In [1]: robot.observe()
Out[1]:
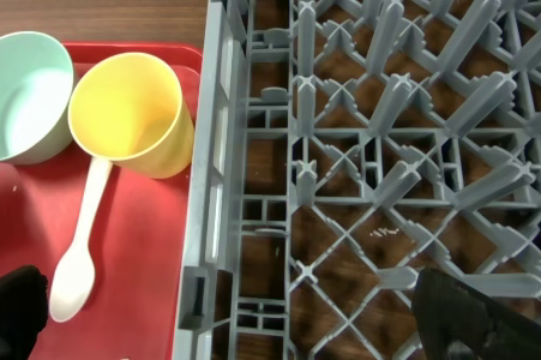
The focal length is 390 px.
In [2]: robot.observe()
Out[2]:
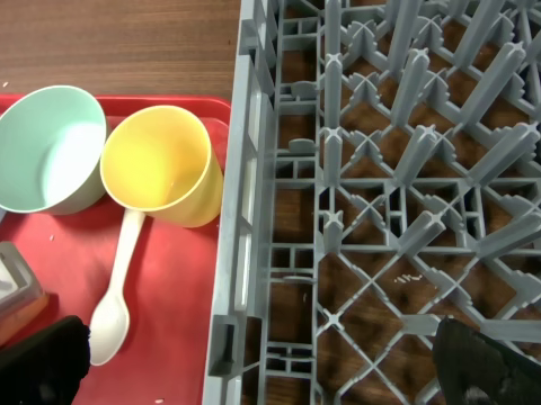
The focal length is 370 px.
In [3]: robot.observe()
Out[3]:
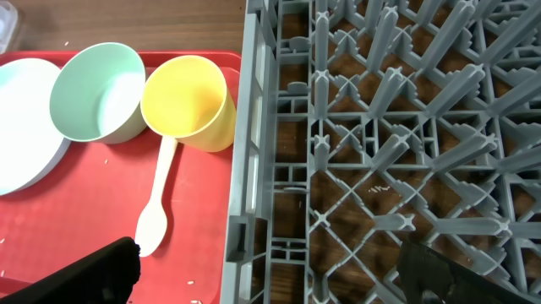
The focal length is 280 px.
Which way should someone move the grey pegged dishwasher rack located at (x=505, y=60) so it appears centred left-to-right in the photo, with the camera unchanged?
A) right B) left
B) left
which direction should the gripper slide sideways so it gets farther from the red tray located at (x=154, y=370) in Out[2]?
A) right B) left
A) right
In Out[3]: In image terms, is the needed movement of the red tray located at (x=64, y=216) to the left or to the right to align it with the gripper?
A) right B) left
A) right
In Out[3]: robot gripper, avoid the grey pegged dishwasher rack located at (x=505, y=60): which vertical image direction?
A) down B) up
A) down
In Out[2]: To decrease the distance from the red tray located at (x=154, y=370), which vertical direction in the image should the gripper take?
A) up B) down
B) down
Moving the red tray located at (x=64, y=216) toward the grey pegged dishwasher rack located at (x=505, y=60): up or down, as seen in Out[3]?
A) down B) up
B) up
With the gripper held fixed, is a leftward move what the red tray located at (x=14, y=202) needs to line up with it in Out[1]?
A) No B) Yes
A) No
